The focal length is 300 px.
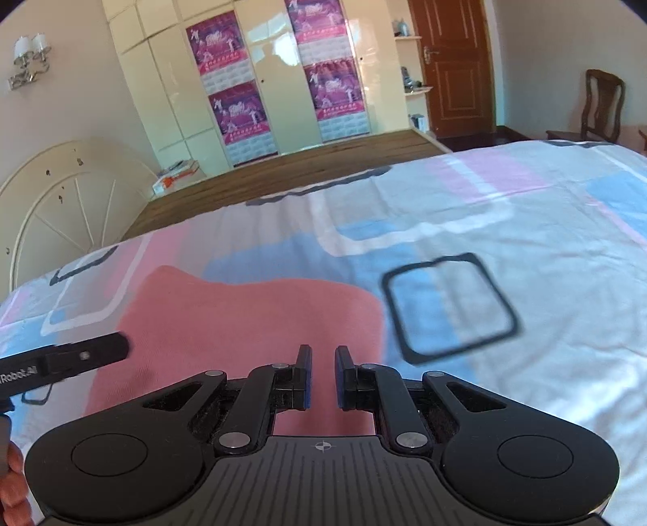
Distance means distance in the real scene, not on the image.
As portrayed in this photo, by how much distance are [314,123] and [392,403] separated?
2.379m

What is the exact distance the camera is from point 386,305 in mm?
260

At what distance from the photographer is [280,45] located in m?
1.668

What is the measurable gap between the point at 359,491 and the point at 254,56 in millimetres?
2407

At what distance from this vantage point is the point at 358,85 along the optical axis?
75.80 inches

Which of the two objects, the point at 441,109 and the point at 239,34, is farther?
the point at 441,109

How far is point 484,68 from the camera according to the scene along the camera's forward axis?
2143mm

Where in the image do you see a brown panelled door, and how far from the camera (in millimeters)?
(457, 68), 2155 millimeters

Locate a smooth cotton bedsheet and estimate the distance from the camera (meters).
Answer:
(505, 194), 0.333 meters

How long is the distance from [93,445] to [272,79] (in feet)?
7.785

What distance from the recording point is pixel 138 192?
176.3 cm

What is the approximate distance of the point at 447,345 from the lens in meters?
0.215

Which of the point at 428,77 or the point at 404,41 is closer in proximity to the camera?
the point at 404,41

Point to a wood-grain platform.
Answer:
(282,170)

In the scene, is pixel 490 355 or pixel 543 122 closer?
pixel 490 355

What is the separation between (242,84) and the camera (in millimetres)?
1830

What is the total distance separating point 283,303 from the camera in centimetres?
23.7

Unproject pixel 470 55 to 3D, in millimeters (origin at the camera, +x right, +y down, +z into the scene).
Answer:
(1433, -2211, 2056)

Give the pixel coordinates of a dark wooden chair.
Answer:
(598,109)

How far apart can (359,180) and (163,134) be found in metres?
2.285

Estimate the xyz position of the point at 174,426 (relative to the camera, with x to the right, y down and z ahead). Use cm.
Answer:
(-3.4, 3.3, 5.7)
